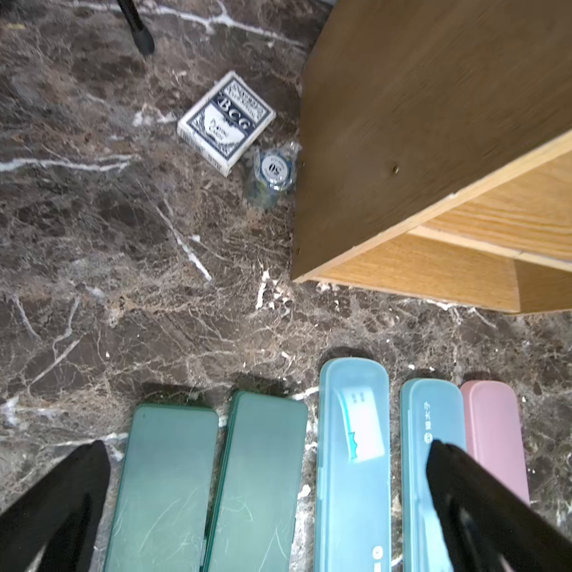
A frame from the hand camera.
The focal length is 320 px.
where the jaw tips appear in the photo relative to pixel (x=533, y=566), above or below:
Above.
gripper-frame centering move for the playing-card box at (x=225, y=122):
5.1 centimeters to the left, 7.2 centimeters up.
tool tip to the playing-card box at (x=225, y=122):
32.0 centimeters.
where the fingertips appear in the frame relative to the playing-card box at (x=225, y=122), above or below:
Below.
